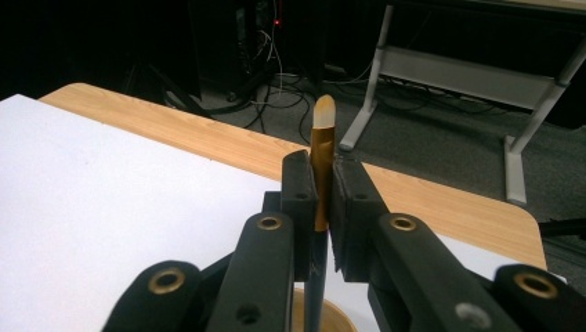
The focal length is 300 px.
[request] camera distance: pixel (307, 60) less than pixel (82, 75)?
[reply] no
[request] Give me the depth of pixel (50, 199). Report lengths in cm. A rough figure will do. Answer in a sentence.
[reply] The depth is 35 cm.
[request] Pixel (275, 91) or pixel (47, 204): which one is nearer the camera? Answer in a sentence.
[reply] The nearer one is pixel (47, 204).
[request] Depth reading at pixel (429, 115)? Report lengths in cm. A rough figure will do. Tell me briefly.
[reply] Roughly 175 cm from the viewpoint.
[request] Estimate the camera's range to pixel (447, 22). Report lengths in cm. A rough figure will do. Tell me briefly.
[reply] Looks like 133 cm.
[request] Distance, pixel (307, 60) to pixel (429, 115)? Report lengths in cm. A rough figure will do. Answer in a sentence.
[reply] The distance is about 78 cm.
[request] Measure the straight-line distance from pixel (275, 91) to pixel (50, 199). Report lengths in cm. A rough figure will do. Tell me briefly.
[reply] About 165 cm apart.
